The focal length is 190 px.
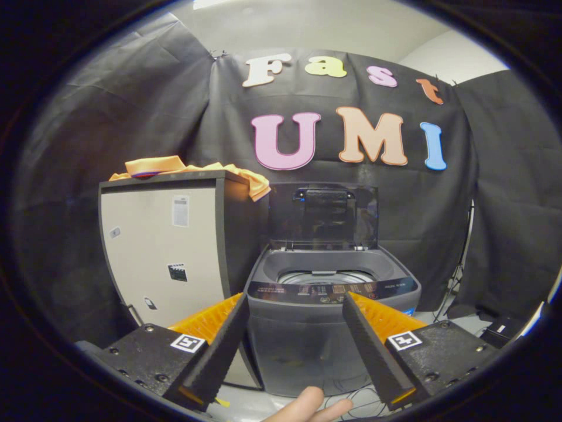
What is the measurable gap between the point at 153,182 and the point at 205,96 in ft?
2.648

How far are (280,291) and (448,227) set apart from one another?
0.957m

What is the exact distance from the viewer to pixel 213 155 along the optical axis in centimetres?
83.2

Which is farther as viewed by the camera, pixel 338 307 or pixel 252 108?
pixel 252 108

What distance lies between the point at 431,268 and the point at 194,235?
1091 millimetres

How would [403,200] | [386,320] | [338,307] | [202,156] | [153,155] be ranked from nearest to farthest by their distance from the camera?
[386,320] < [338,307] < [153,155] < [403,200] < [202,156]

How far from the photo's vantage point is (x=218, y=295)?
1.012 ft

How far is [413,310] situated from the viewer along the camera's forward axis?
271 millimetres

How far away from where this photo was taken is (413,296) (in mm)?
270

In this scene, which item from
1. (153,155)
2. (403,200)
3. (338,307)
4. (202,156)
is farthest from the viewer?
(202,156)

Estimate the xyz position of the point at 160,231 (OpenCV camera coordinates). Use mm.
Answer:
(-226, 40, 304)

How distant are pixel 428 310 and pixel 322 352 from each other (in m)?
1.042

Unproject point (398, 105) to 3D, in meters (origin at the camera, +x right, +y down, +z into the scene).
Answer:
(0.567, -0.628, 0.689)

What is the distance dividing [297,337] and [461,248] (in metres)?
1.103

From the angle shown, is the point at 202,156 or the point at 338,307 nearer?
the point at 338,307

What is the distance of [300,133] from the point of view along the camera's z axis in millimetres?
761

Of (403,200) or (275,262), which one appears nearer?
(275,262)

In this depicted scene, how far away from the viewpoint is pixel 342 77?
70.9cm

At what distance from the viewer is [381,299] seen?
276 mm

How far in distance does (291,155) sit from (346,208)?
378mm

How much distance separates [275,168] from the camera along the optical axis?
0.802 m

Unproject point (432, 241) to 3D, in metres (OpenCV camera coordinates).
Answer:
(0.756, 0.172, 0.734)

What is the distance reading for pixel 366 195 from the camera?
1.818 ft
